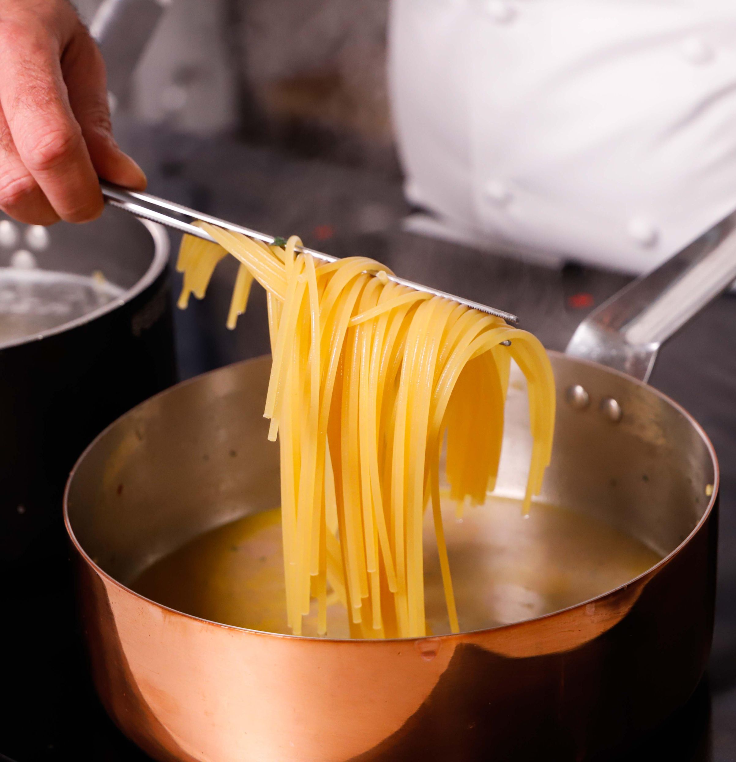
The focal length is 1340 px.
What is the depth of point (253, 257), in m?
0.525
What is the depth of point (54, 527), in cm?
57.4
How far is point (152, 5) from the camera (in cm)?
76.7
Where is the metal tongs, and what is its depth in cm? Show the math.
Location: (158, 215)
Opposite edges: (103, 191), (517, 319)
Apparent span = √((517 - 103)² + (319 - 191)²) = 433 px
Real span ≈ 17.0 cm
Distance = focal length × real span / apparent span = 1340 × 17.0 / 433 = 52.6 cm
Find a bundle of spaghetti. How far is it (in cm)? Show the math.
Location: (376, 421)
Opposite edges: (337, 263), (422, 635)
Apparent span = √((422 - 337)² + (635 - 263)²) = 382 px
Real span ≈ 14.8 cm
Distance = focal length × real span / apparent span = 1340 × 14.8 / 382 = 51.9 cm
